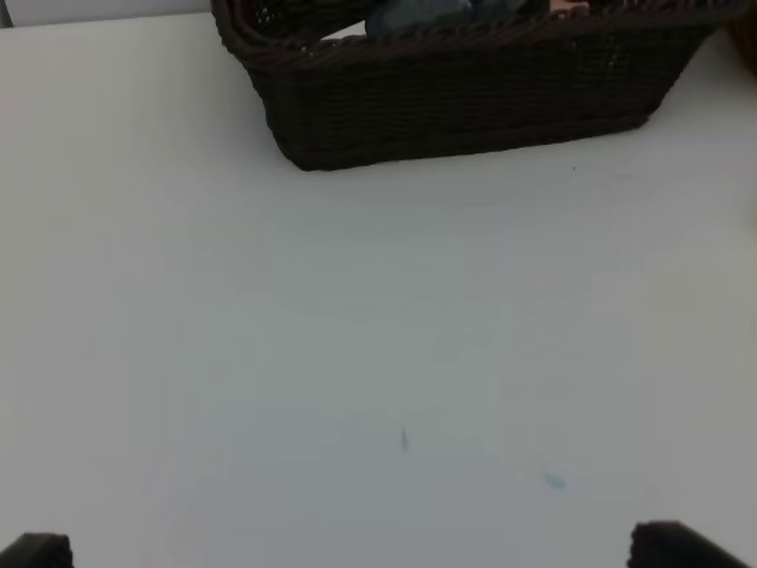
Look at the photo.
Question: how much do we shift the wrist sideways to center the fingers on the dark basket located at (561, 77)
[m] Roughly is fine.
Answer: 0.12 m to the right

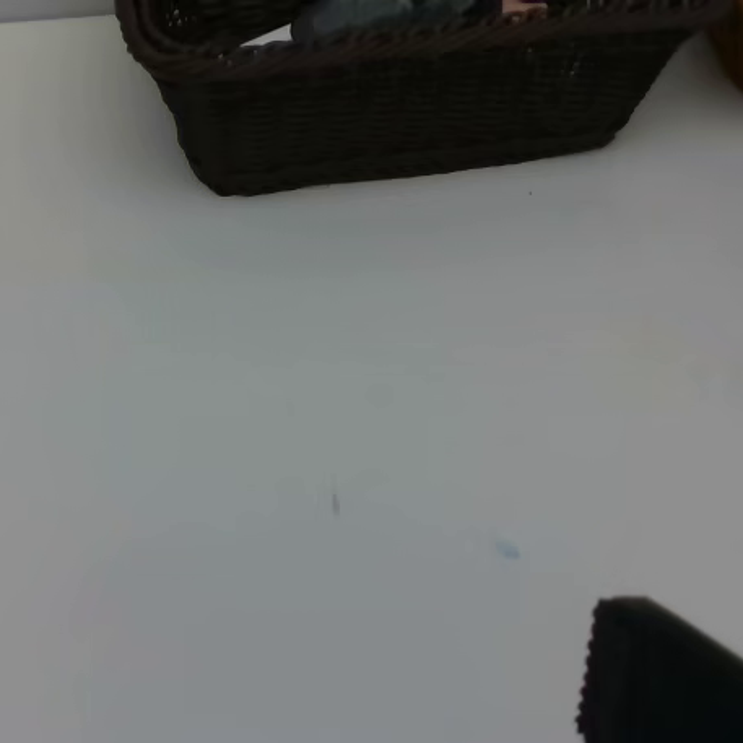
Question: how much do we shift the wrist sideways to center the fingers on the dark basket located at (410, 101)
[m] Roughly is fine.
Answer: 0.07 m to the right

